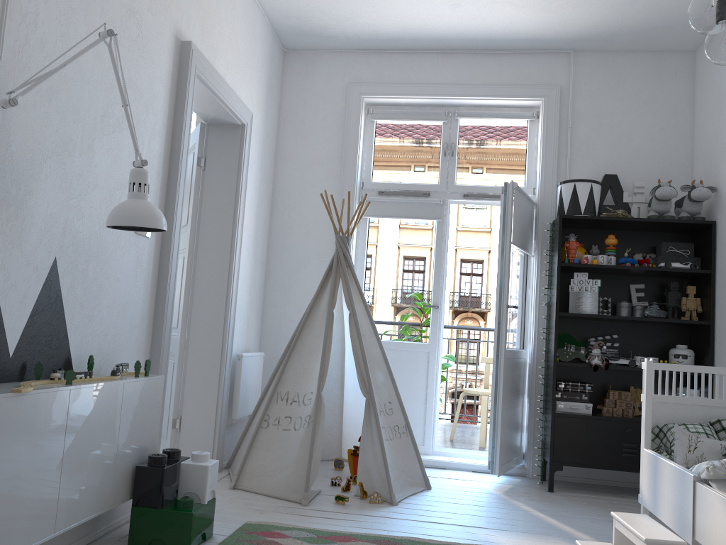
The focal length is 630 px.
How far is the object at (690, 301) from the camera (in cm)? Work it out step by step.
Edges: (693, 285), (691, 320)
Actual size: about 21.3 cm
Size in pixels = sqrt((693 - 691)^2 + (320 - 285)^2) = 35 px
Distance = focal length * actual size / size in pixels = 630 * 21.3 / 35 = 383.4 cm
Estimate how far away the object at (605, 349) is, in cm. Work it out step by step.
Edges: (587, 348), (619, 348)
Actual size: about 20.3 cm
Size in pixels = 619 - 587 = 32 px
Distance = focal length * actual size / size in pixels = 630 * 20.3 / 32 = 399.7 cm
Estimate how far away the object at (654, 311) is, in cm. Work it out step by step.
Edges: (631, 309), (677, 311)
Actual size: about 28.3 cm
Size in pixels = sqrt((677 - 631)^2 + (311 - 309)^2) = 46 px
Distance = focal length * actual size / size in pixels = 630 * 28.3 / 46 = 387.6 cm
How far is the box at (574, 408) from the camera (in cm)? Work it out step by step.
Edges: (556, 406), (592, 409)
Actual size: about 22.6 cm
Size in pixels = sqrt((592 - 556)^2 + (409 - 406)^2) = 36 px
Distance = focal length * actual size / size in pixels = 630 * 22.6 / 36 = 395.5 cm
